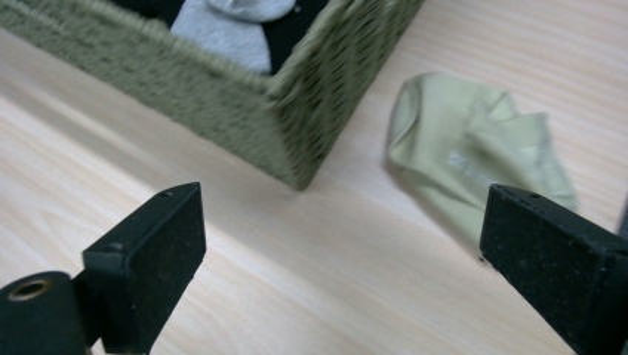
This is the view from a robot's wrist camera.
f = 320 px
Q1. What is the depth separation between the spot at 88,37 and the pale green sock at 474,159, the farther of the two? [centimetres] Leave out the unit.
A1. 3.2

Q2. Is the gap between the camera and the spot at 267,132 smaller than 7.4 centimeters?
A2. no

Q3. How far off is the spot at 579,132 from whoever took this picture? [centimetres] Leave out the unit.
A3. 21.8

